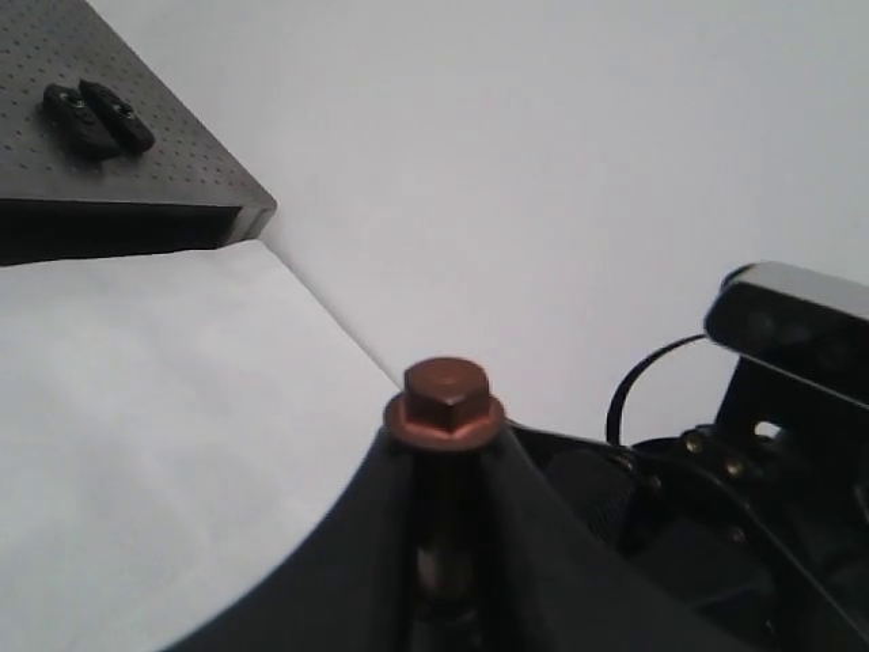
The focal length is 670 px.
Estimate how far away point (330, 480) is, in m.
0.630
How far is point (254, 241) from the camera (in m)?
0.867
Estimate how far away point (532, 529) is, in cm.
8.2
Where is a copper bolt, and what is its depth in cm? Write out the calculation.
Position in the image: (444, 410)
Edges: (389, 404), (500, 404)
Size in the image = 500 - 389 = 111 px
True size: about 1.8 cm
Depth = focal length * true size / size in the image = 670 * 1.8 / 111 = 10.9 cm
